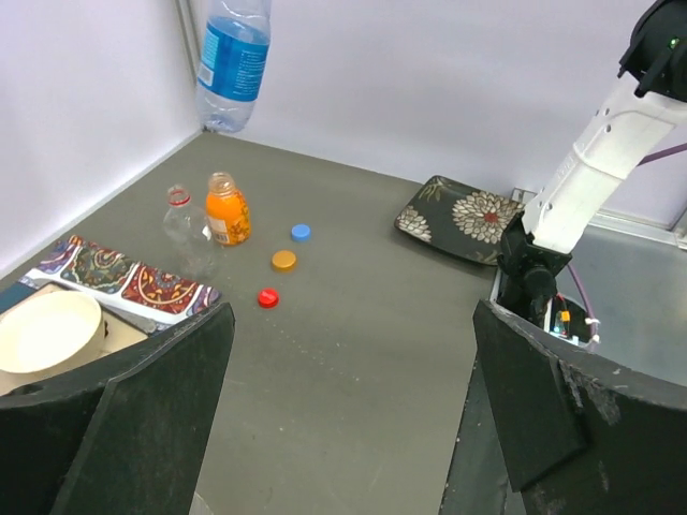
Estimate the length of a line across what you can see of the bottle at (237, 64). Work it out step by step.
Physical size ~ 6.6 cm
Edges: (201, 59), (263, 69)
Apparent size = sqrt((263 - 201)**2 + (69 - 59)**2) = 63 px
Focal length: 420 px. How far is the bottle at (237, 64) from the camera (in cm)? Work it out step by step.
Depth = focal length * physical size / apparent size = 420 * 6.6 / 63 = 44.0 cm
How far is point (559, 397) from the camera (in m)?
0.086
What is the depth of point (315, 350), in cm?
56.5
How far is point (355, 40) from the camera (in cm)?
76.2
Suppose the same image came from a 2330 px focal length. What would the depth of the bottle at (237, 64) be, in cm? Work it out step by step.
Depth = focal length * physical size / apparent size = 2330 * 6.6 / 63 = 244.1 cm
